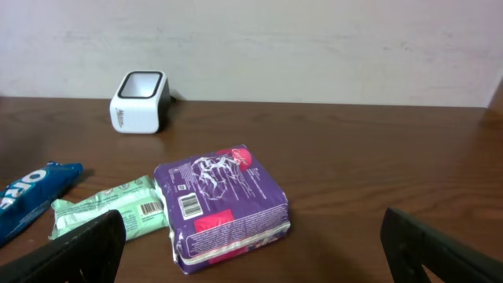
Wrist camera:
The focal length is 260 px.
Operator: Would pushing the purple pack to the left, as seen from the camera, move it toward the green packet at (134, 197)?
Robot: yes
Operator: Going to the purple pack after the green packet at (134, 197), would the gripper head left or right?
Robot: right
